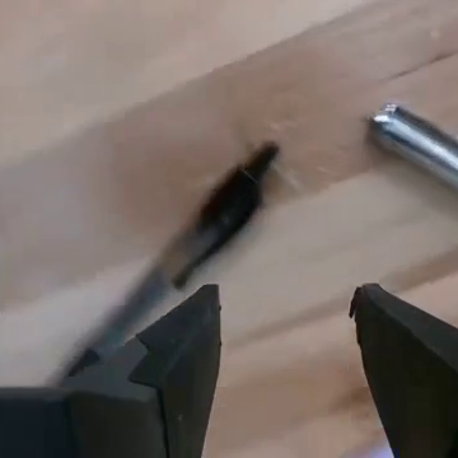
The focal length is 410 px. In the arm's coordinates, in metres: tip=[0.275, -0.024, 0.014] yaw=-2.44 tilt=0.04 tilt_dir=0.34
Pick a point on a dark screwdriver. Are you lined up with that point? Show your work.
Dark screwdriver: at (215, 218)
Spot straight below the gripper: (290, 256)
Error right in the image ≈ -0.024 m
Error up in the image ≈ 0.013 m
Image right, in the arm's axes = (cos(yaw), sin(yaw)) = (cos(-2.44), sin(-2.44)) = (-0.764, -0.645)
Image up, in the arm's axes = (-sin(yaw), cos(yaw)) = (0.645, -0.764)
Move = error right * image right + error up * image up = -0.024 * (-0.764, -0.645) + 0.013 * (0.645, -0.764) = (0.027, 0.006) m
New position = tip + move = (0.275, -0.024) + (0.027, 0.006) = (0.302, -0.018) m
Distance to move = sqrt(0.027^2 + 0.006^2) = 0.028 m
Lined up (within 0.02 m)? 0.028 >= 0.02, so no
